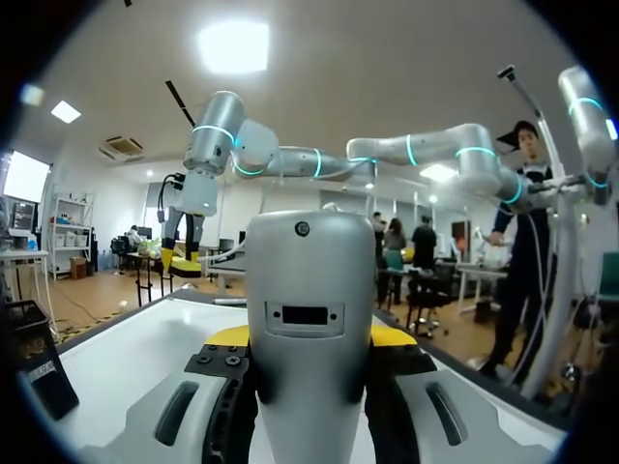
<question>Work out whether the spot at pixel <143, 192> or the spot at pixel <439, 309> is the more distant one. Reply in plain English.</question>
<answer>It would be the spot at pixel <143, 192>.</answer>
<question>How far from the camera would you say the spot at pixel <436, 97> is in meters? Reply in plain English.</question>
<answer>1.57m.</answer>
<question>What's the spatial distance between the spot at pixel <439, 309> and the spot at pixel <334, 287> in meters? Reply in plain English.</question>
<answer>My estimate is 3.56m.</answer>
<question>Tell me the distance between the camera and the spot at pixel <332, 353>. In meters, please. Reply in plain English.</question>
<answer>Approximately 0.07m.</answer>
